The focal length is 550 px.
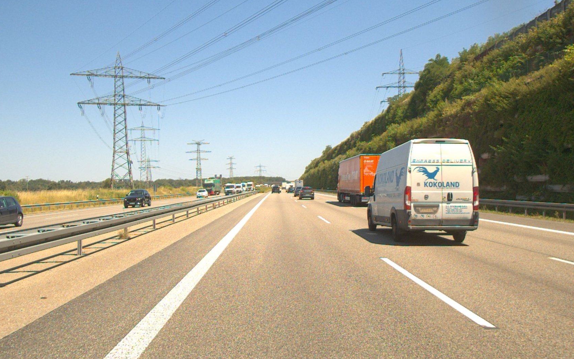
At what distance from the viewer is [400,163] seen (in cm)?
1571

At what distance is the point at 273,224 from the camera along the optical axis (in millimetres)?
22556

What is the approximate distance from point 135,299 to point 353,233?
11.8 m

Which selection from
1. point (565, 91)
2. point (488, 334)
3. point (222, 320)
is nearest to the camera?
point (488, 334)

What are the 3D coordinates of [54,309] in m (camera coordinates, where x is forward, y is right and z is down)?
(6.87, -2.92, 1.55)

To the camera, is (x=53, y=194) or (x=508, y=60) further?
(x=53, y=194)

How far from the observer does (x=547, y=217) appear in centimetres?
2637

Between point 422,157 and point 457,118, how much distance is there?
41.0m

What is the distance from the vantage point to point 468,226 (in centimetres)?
1329

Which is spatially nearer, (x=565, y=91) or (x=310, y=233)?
(x=310, y=233)

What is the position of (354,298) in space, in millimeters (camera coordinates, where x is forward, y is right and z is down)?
(7700, 945, 1597)

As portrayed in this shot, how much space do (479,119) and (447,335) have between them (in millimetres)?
44067

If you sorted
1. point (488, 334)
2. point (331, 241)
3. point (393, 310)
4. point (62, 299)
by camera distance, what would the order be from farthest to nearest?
point (331, 241) > point (62, 299) > point (393, 310) > point (488, 334)

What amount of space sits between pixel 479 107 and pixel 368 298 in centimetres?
4142

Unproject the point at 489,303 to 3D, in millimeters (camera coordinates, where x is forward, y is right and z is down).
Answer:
(7467, 2759, 1605)

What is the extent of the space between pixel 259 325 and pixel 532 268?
6.57 meters

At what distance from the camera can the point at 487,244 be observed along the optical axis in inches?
585

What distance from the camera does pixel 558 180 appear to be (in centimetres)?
3233

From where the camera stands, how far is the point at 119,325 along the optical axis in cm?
606

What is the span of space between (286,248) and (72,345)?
8.79 m

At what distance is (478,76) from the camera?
62.2 meters

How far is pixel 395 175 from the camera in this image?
16110 mm

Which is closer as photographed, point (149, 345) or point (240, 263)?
point (149, 345)
